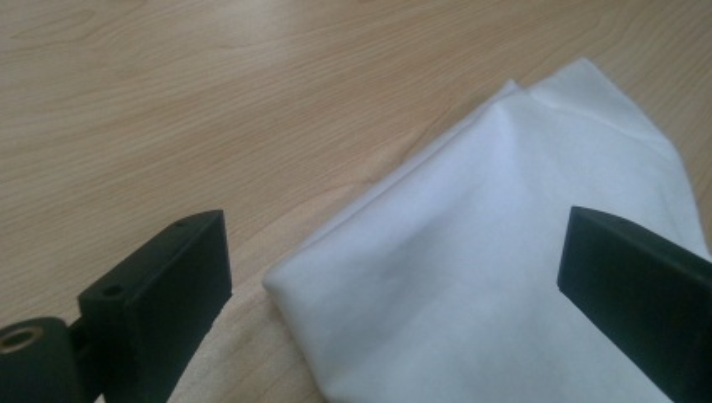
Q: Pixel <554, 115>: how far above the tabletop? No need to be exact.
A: It's 0 cm up.
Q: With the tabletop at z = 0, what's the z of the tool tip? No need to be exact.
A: The tips are 4 cm up.
